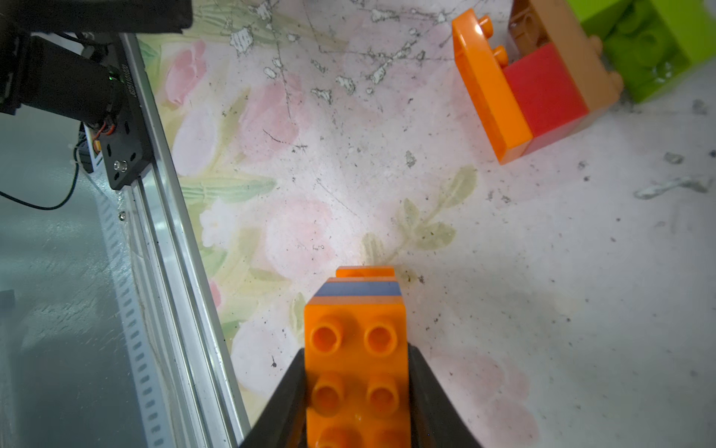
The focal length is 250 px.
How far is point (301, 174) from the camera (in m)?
0.187
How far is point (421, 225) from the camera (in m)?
0.150
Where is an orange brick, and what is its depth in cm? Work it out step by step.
Pixel: (356, 336)
Endpoints: (305, 364), (407, 362)
Span in the image = √((407 − 305)² + (364 − 362)²) = 102 px
Actual span ≈ 3.1 cm
Depth = focal length × actual span / span in the image = 250 × 3.1 / 102 = 7.6 cm
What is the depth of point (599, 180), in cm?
11.7
